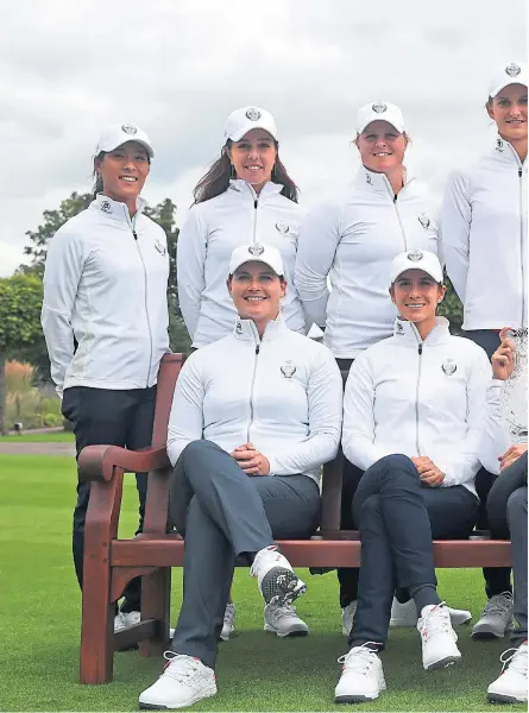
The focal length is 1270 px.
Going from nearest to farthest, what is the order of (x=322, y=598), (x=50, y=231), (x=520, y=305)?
(x=520, y=305) → (x=322, y=598) → (x=50, y=231)

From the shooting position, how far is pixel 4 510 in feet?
39.2

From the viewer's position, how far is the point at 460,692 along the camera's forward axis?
448cm

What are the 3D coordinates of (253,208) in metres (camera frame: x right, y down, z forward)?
(-0.05, -0.67, 5.76)

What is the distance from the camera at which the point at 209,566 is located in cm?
446

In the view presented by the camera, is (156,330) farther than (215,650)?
Yes

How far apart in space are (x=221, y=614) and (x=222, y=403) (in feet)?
3.12

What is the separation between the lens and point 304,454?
4941 mm

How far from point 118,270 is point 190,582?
5.34 feet

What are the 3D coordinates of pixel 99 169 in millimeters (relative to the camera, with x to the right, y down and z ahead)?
(-750, -850, 5766)

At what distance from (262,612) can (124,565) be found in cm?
192

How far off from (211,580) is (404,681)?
2.80 ft

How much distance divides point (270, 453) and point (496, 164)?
1.67 m

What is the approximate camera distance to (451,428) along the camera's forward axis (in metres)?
4.98

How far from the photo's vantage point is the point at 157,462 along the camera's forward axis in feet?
17.2

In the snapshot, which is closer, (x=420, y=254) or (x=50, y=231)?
(x=420, y=254)

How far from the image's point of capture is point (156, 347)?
18.4 ft

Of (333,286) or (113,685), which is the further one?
(333,286)

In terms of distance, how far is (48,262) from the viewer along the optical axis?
562 centimetres

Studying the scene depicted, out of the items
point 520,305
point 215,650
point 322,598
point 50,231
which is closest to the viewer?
point 215,650

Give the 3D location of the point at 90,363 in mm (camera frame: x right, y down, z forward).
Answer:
(-754, 28, 5520)

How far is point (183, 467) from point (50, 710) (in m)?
0.97

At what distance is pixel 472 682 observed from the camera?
4.63m
